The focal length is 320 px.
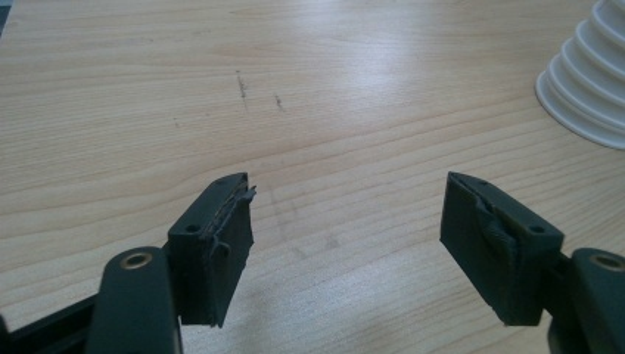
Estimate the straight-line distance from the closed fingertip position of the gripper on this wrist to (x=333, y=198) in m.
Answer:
0.057

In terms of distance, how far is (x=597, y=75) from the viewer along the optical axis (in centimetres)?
19.5

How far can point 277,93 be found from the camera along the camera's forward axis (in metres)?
0.214

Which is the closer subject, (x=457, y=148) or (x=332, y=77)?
(x=457, y=148)

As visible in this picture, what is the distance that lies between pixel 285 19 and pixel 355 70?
0.277 feet

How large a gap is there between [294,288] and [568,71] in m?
0.225

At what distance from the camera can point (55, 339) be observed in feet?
0.190

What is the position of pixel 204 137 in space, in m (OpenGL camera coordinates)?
(-0.063, 0.023, -0.186)

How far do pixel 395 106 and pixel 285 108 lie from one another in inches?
2.93

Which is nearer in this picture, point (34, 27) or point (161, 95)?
point (161, 95)

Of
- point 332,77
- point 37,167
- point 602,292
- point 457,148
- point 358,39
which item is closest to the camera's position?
point 602,292

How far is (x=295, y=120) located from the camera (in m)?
0.200

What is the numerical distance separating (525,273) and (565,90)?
0.203 metres

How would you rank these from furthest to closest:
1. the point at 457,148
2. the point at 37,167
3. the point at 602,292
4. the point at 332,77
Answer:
1. the point at 332,77
2. the point at 457,148
3. the point at 37,167
4. the point at 602,292

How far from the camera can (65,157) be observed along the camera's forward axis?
16.9 cm

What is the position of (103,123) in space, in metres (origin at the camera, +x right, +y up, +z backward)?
(-0.122, 0.032, -0.185)

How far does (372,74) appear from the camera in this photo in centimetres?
23.5

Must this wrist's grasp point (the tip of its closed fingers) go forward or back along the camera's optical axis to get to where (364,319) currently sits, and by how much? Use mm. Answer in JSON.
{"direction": "forward", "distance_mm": 22}

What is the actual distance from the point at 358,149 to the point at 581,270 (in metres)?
0.137

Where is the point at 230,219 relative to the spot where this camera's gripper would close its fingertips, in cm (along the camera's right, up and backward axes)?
(-3.0, -0.9, 3.1)

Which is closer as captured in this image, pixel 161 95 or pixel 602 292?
pixel 602 292

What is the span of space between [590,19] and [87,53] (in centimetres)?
33.4

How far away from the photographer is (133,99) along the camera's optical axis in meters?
0.199

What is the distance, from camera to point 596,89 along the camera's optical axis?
0.639 feet

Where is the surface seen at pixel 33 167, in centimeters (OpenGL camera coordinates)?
(-14.4, 0.5, -16.3)

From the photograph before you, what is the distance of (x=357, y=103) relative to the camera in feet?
0.704

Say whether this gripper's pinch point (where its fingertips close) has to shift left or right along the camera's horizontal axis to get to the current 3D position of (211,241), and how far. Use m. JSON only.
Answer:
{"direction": "left", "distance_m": 0.032}
